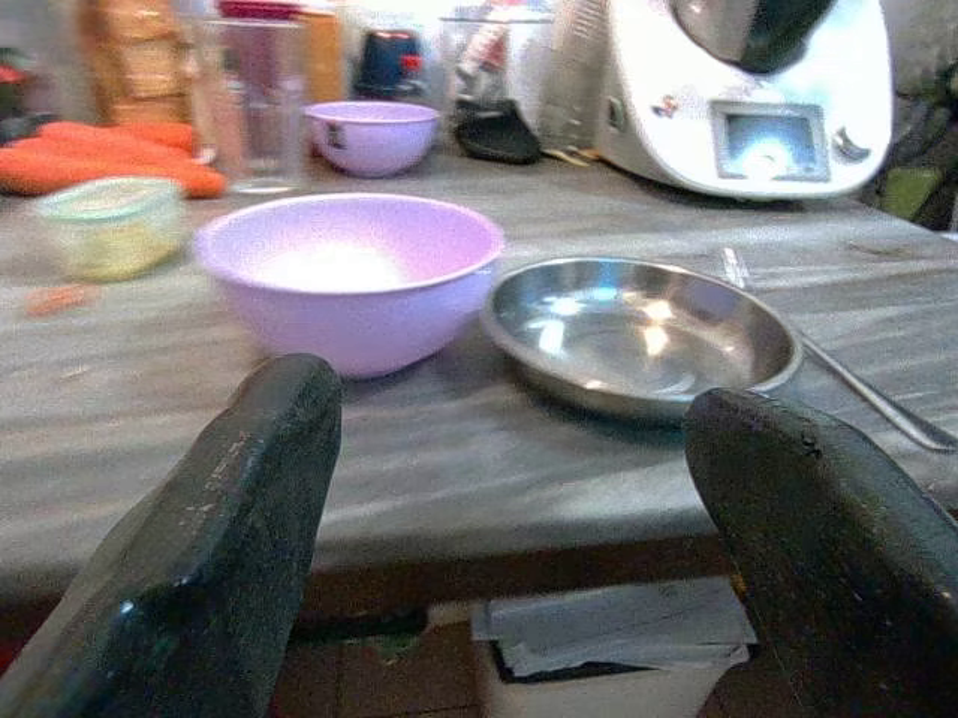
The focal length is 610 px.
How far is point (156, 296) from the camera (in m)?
0.37
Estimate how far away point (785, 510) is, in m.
0.08
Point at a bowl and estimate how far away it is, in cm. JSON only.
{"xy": [346, 272], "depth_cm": 34.4}
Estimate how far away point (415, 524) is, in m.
0.22
